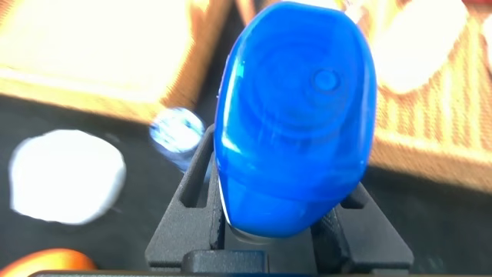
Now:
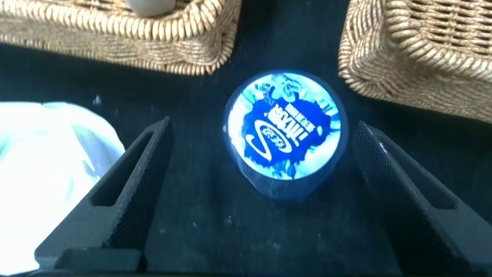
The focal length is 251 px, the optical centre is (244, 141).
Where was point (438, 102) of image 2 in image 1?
hidden
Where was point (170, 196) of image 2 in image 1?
[141, 191]
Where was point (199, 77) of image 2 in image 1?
hidden
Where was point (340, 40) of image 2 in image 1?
hidden
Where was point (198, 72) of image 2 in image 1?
hidden
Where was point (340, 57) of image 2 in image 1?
hidden
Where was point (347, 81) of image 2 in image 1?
hidden
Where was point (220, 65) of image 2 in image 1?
hidden
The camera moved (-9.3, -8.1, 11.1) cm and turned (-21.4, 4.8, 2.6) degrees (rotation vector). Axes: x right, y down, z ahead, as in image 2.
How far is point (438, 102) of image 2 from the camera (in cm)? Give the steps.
Same point in image 1: hidden, so can't triangulate
Depth by eye ≈ 15.1 cm
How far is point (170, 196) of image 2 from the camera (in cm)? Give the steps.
Same point in image 1: (141, 191)
Lens distortion: small
With the camera's turn undone = (141, 191) rotated by (21.4, -4.8, -2.6) degrees = (117, 102)
Disparity in y = 102 - 196 = -94 px
Pixels from centre = 102 - 141 = -39 px
Depth = (focal length × move down - pixels from centre × move ahead) / disparity = (251 × (-8.1) - (-39) × 11.1) / (-94) = (-2033.1 - (-432.9)) / (-94) = -1600.2 / (-94) = 17.0 cm
